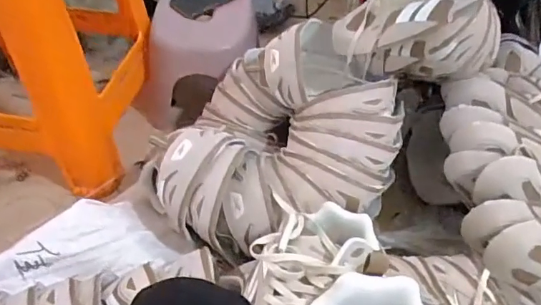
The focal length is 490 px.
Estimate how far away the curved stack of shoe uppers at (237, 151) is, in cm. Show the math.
Endpoints: (396, 81), (230, 263)
Real span ≈ 37.6 cm
Apparent span = sqrt((396 - 230)^2 + (263 - 81)^2) = 246 px
Distance from the camera = focal length * real span / apparent span = 490 * 37.6 / 246 = 74.9 cm
